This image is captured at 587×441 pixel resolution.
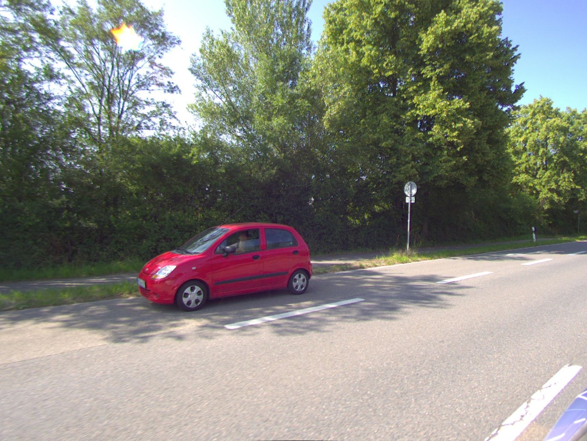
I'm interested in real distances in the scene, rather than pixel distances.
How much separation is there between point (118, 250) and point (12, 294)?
5.17 metres

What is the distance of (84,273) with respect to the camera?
1068 centimetres

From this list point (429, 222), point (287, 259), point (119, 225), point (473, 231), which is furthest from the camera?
point (473, 231)

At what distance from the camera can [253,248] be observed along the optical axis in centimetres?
732

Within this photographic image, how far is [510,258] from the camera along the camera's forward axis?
14956 millimetres

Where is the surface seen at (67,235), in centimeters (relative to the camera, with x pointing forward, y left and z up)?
(1166, 718, -46)

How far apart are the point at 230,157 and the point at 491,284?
10.9 meters

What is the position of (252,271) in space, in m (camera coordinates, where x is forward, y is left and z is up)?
(7.01, 0.79, -0.95)

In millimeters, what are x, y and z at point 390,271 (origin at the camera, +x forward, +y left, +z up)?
(11096, -2957, -1504)

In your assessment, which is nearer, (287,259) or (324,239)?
(287,259)

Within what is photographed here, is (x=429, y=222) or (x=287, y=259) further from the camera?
(x=429, y=222)

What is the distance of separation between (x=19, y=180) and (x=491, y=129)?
23.4 metres

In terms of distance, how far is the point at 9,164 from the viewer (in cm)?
1199

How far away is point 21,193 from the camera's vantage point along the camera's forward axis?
11912 mm

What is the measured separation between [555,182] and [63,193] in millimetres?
41226

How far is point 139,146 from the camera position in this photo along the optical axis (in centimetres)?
1332

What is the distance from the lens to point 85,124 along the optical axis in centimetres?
1517

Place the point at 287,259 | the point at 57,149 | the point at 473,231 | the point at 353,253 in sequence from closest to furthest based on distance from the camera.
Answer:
the point at 287,259
the point at 57,149
the point at 353,253
the point at 473,231

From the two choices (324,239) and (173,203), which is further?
(324,239)

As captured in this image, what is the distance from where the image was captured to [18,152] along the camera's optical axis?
12752mm

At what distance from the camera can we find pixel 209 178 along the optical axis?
1487 cm

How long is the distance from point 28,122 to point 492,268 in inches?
744

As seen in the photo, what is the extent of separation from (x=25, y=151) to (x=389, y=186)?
49.4 ft
